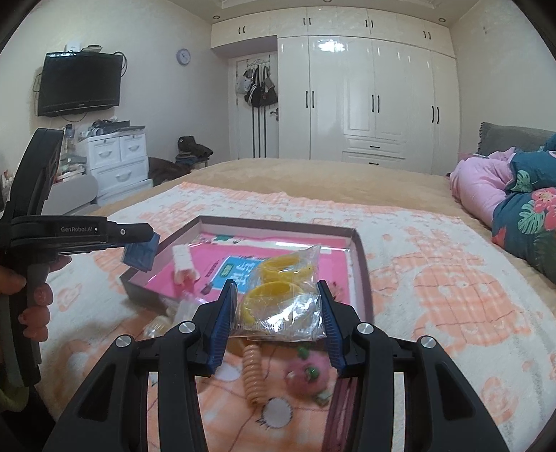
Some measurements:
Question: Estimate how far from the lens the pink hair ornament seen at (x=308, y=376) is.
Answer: ~0.14 metres

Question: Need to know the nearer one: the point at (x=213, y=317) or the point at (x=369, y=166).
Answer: the point at (x=213, y=317)

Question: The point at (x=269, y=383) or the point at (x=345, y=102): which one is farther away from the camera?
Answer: the point at (x=345, y=102)

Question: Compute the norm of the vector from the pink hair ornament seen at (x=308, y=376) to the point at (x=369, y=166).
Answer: ~1.66 metres

